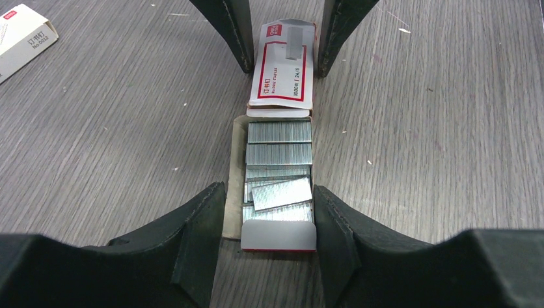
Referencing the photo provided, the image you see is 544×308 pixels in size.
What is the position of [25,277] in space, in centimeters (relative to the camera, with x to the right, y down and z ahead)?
(-2.9, 1.4, 3.3)

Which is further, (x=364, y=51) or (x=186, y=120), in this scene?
(x=364, y=51)

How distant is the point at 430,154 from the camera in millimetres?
163

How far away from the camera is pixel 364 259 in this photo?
0.065 m

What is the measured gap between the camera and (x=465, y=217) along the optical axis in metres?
0.146

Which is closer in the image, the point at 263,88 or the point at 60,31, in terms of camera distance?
the point at 263,88

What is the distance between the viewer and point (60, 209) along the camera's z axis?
0.506ft

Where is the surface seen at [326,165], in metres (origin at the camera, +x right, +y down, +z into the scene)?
(0.031, 0.006, 0.161)

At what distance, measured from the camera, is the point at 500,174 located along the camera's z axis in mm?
156

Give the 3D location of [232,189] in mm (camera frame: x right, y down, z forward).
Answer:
(-22, 20, 155)

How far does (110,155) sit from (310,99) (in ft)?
0.401

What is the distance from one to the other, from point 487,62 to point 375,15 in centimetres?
8.4

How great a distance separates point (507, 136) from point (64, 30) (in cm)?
31.4

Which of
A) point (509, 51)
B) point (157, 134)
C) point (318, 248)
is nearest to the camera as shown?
point (318, 248)

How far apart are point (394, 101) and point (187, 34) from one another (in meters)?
0.154

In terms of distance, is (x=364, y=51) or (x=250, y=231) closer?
(x=250, y=231)

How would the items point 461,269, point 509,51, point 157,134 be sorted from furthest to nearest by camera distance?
point 509,51
point 157,134
point 461,269

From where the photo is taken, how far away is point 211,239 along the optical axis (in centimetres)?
11.1

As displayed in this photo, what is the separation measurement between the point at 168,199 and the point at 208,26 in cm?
13.4

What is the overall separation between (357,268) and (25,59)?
0.252 m

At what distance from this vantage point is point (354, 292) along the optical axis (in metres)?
0.073

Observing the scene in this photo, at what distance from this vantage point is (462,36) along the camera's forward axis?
202mm

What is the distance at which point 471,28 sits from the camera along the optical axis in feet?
0.671
